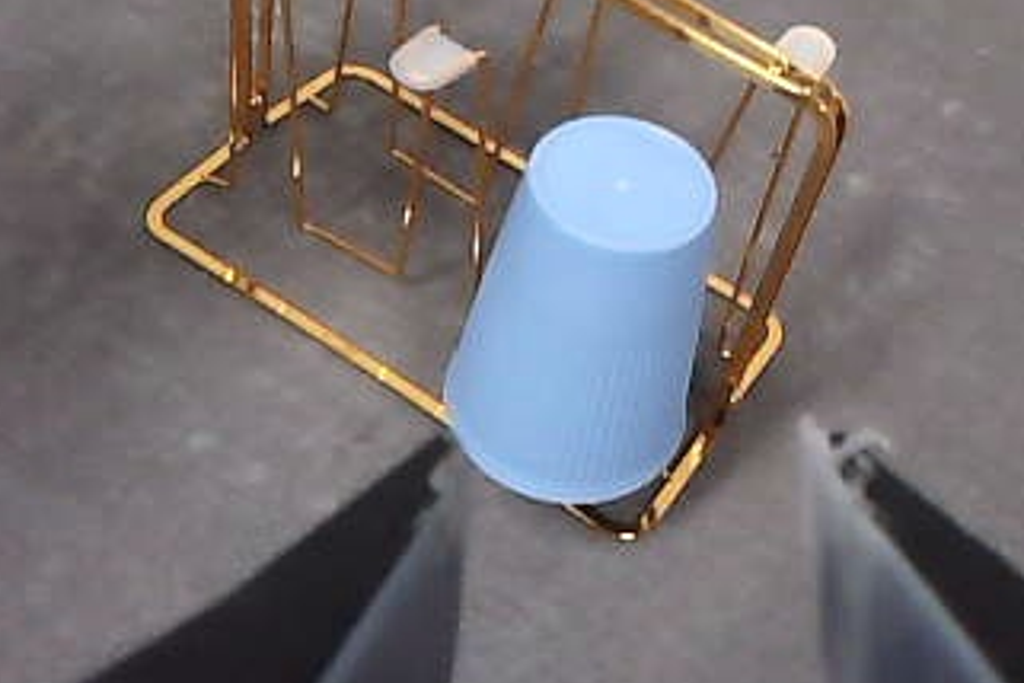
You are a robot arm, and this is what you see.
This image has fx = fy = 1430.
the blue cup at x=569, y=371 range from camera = 422 millimeters
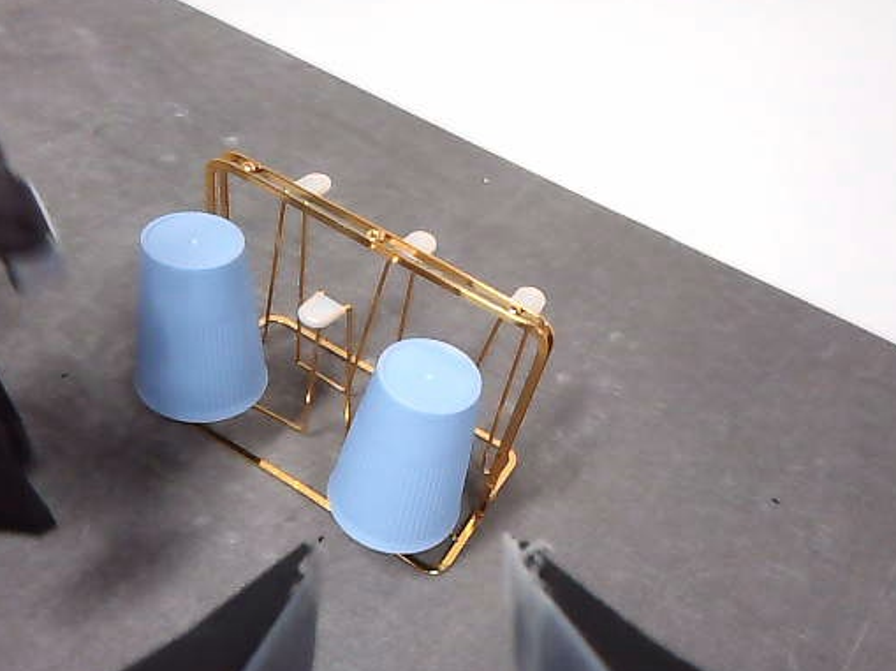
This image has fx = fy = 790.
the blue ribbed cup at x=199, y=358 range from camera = 439 millimeters
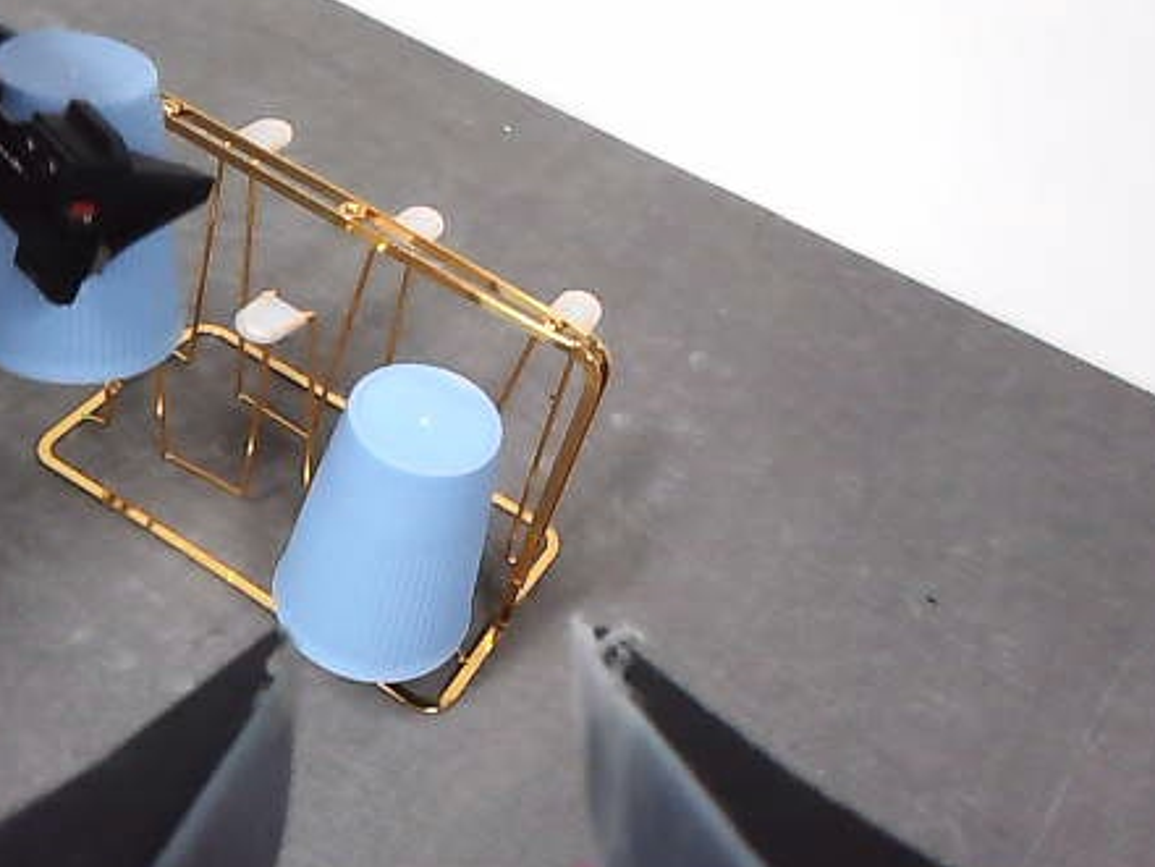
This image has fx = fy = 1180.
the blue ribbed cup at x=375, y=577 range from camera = 423 millimeters
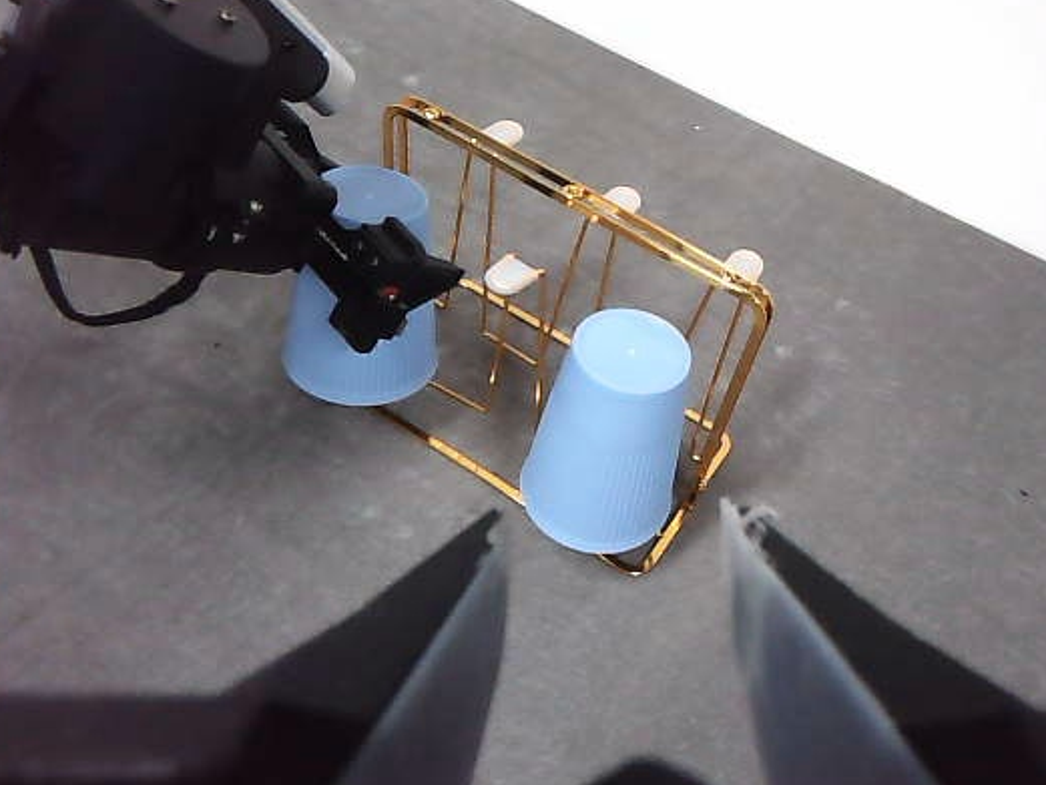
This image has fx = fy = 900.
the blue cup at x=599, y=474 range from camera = 423 millimeters
